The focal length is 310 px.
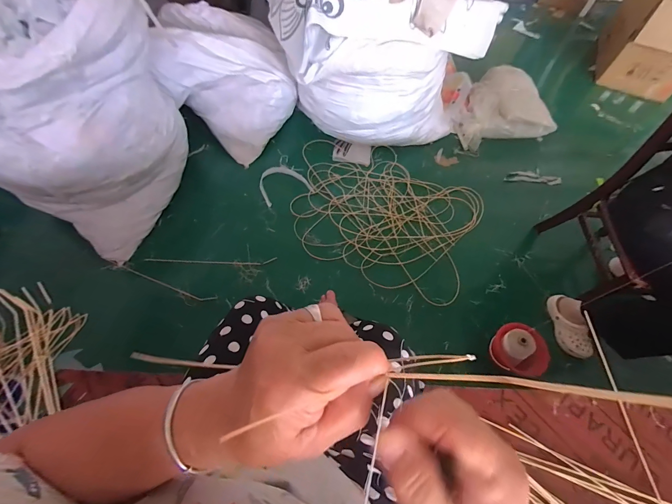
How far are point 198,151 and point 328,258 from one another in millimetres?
995

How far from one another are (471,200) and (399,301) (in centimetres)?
70.9

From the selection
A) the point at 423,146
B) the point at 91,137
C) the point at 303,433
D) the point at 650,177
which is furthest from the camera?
the point at 423,146

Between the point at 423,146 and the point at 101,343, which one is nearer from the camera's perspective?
the point at 101,343

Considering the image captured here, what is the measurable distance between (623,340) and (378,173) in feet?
4.129

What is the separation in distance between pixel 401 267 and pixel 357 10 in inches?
41.50

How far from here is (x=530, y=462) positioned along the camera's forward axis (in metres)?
0.521

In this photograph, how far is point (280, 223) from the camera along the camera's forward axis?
1.544 metres

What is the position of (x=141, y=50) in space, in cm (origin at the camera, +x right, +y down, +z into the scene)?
(-72.1, -74.8, 115.1)

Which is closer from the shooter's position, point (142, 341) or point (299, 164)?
point (142, 341)

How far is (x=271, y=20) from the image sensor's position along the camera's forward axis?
135.3 cm

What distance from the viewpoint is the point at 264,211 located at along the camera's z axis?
1.560m

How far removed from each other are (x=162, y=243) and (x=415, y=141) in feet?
4.814

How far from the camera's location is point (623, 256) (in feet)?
3.719

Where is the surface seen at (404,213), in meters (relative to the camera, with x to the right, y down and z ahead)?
(0.344, -0.195, 1.558)

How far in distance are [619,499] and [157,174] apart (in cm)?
169.9

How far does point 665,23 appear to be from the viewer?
1.774 metres

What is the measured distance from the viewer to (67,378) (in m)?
0.576

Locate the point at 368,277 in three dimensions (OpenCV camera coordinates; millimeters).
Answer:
(146, 118, 1411)

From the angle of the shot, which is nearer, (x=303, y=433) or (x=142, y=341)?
(x=303, y=433)

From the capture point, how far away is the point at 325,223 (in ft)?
5.057

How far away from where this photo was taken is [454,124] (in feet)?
6.034

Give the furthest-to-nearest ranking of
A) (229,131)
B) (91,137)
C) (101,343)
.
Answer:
(229,131), (101,343), (91,137)
